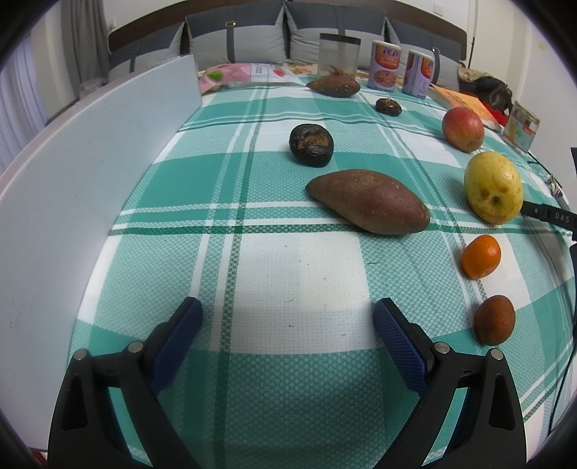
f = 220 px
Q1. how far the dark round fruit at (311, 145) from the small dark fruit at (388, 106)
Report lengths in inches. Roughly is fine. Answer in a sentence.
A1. They're about 8 inches apart.

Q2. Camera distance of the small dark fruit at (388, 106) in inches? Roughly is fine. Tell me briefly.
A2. Depth: 11 inches.

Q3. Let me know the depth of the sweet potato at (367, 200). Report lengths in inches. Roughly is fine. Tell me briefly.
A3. Somewhere near 5 inches.

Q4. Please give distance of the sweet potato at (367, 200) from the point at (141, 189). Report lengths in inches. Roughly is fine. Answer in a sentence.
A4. It comes to 8 inches.

